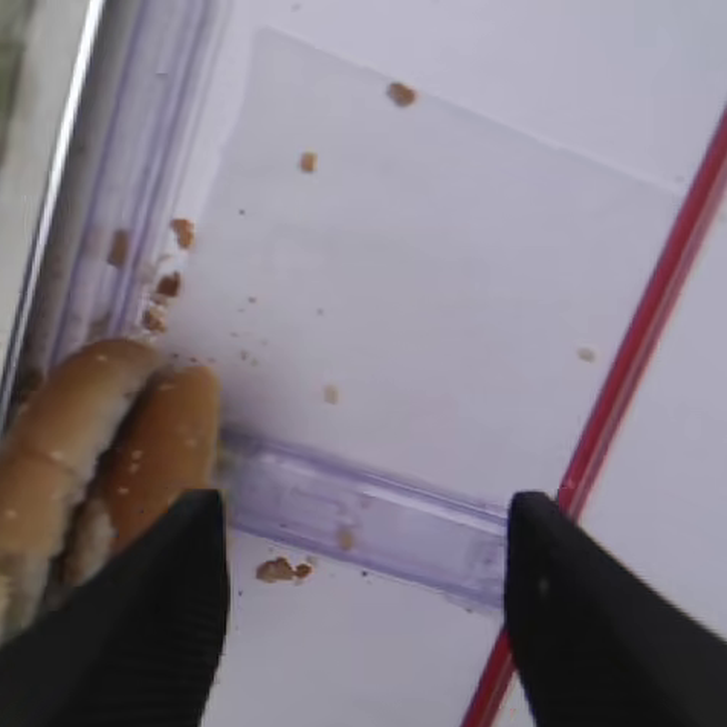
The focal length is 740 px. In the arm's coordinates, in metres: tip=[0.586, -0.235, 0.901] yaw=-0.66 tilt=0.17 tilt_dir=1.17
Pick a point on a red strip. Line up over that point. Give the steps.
Red strip: at (582, 481)
Going straight down, the gripper lands at: (381, 359)
Error right in the picture ≈ 0.070 m
Error up in the picture ≈ -0.042 m
Picture right, in the arm's axes = (cos(yaw), sin(yaw)) = (cos(-0.66), sin(-0.66)) = (0.790, -0.613)
Picture up, in the arm's axes = (-sin(yaw), cos(yaw)) = (0.613, 0.790)
Move = error right × picture right + error up × picture up = 0.070 × (0.790, -0.613) + (-0.042) × (0.613, 0.790) = (0.030, -0.076) m
Target = tip + move = (0.586, -0.235) + (0.030, -0.076) = (0.616, -0.311) m
Distance to move = √(0.030² + (-0.076)²) = 0.082 m
Already lined up (within 0.02 m)? 0.082 ≥ 0.02, so no
